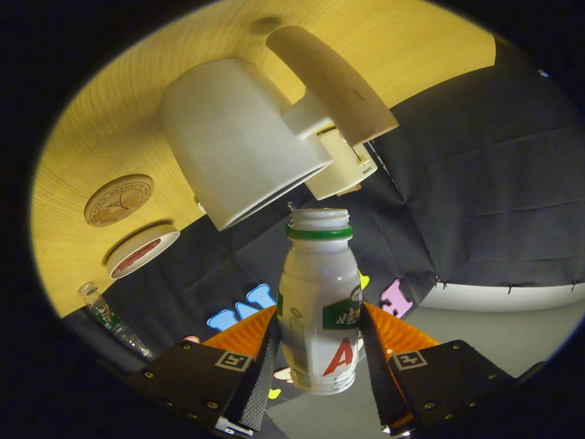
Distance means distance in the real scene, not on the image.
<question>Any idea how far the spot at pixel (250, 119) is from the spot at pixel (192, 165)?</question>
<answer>approximately 4.1 cm</answer>
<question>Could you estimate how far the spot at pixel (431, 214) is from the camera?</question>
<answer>approximately 101.7 cm</answer>
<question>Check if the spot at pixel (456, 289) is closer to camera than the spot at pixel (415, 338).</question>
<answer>nope</answer>
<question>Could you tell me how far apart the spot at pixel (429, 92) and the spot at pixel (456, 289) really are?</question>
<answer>approximately 185.0 cm</answer>
